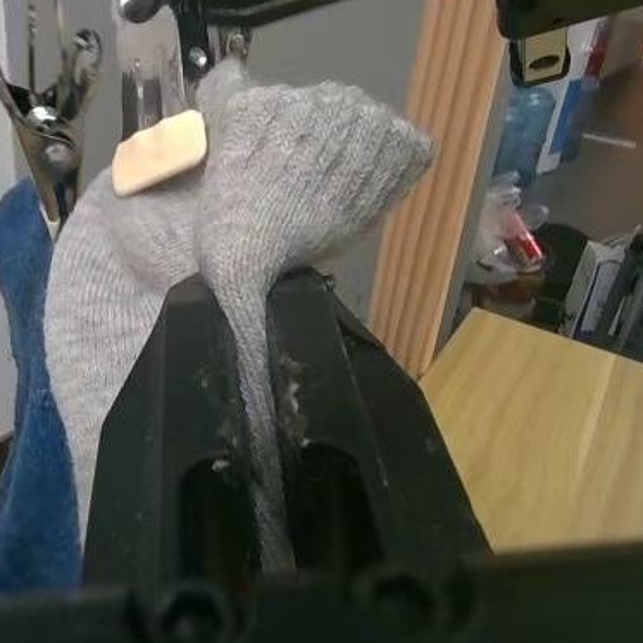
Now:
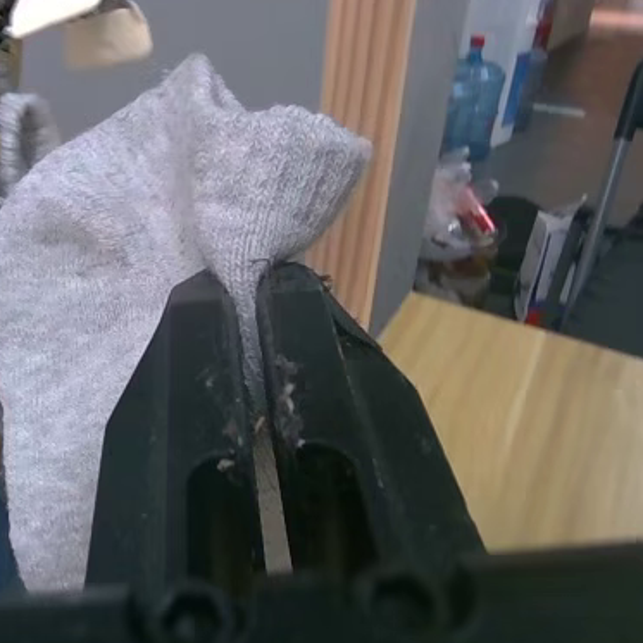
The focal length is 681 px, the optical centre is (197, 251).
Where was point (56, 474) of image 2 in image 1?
hidden
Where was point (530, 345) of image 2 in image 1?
[600, 367]
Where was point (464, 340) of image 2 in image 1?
[532, 357]
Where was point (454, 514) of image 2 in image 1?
on the gripper
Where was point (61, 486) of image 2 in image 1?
hidden
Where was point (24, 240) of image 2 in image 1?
moved
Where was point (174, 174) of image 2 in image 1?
moved
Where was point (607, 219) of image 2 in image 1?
out of view
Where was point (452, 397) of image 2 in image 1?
[522, 412]
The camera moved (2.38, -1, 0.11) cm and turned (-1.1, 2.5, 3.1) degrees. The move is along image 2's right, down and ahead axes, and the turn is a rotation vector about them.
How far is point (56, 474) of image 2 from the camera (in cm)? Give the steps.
Match in image 1: hidden, so can't triangulate
Depth ≈ 11.4 cm
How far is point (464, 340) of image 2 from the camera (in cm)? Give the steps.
Match in image 1: (532, 357)
Lens distortion: small
With the camera's turn undone = (532, 357) rotated by (1.1, -2.5, -3.1) degrees = (500, 325)
Shift in x = 500 − 464 = 36 px
Pixels from centre = 500 − 197 = 303 px
Depth = (focal length × move right − pixels from centre × move ahead) ÷ shift = (681 × 2.38 − 303 × 0.11) ÷ 36 = (1620.78 − 33.33) ÷ 36 = 1587.45 ÷ 36 = 44.1 cm
